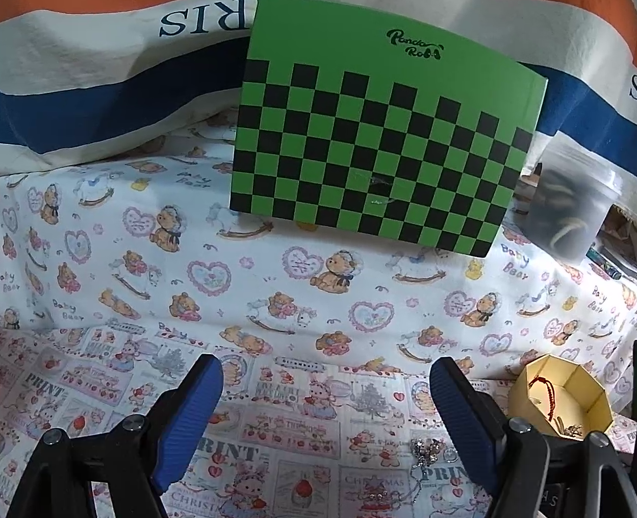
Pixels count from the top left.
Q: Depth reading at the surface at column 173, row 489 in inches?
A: 5.6
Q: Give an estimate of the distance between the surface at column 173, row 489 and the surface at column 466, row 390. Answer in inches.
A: 7.1
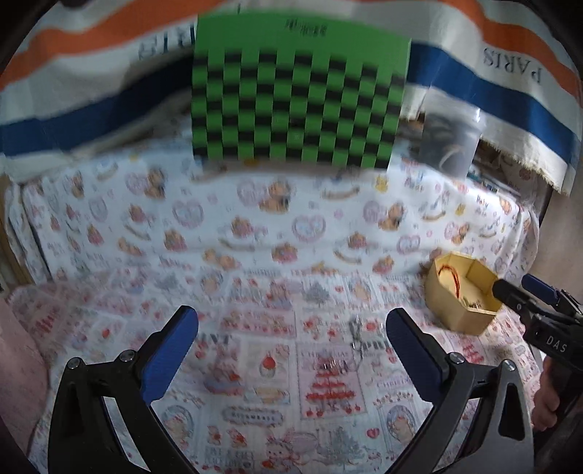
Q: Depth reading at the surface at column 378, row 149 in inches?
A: 6.8
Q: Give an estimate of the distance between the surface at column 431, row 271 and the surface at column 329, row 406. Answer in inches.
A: 8.3
